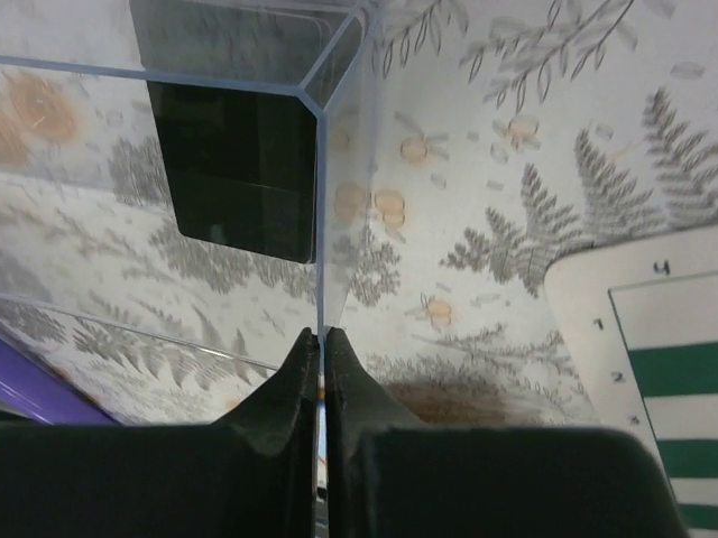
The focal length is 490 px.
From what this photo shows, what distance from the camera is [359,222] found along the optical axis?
0.19m

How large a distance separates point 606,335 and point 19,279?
32.4 centimetres

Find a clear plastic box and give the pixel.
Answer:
(70, 146)

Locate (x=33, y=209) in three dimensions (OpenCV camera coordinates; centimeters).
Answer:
(-16.4, -3.0, 23.1)

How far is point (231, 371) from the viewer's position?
0.31m

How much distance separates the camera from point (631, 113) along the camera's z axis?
13.8cm

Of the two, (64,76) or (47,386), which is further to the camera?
(47,386)

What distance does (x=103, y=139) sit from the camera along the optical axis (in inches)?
7.40

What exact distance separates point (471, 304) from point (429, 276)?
0.076 feet

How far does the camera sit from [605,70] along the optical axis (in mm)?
131

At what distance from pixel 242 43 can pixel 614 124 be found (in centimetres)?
11.0

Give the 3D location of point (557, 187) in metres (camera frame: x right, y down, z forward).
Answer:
(0.063, -0.026, 0.159)

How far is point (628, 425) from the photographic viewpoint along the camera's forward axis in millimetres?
244

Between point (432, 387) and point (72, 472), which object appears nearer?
point (72, 472)

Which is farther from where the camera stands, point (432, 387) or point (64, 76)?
point (432, 387)

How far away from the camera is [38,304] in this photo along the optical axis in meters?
0.30

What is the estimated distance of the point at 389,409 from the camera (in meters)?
0.08
